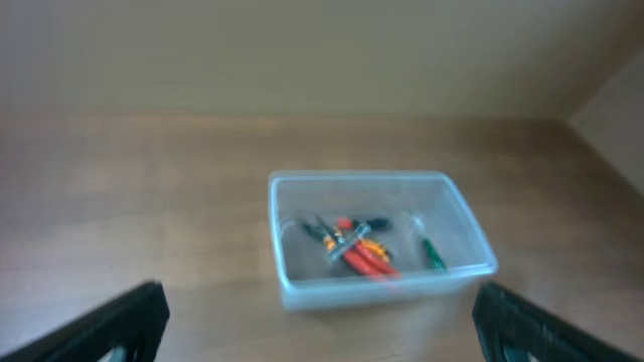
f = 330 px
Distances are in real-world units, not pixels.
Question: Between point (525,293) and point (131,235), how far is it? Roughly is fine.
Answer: approx. 0.64 m

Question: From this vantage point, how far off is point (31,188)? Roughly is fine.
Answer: approx. 0.49 m

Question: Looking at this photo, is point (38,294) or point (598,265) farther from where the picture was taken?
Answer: point (598,265)

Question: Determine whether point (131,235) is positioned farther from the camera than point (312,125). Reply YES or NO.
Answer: NO

